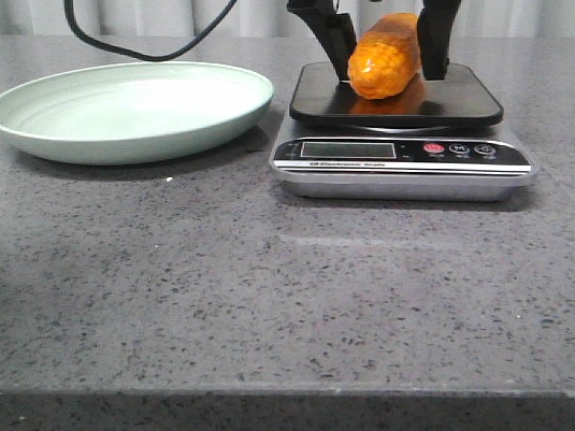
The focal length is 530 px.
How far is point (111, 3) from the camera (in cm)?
80.1
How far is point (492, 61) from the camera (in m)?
0.83
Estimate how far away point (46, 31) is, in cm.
76.3
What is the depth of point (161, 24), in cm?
75.8
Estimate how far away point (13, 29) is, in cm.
82.2
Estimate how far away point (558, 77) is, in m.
0.85
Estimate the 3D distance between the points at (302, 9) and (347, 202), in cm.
14.0
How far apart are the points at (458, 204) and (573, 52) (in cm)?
65.9
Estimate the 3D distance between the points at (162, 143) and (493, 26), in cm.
64.9
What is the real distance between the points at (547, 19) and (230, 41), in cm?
49.0
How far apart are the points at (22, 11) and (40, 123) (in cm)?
53.2
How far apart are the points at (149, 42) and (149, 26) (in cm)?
2.3
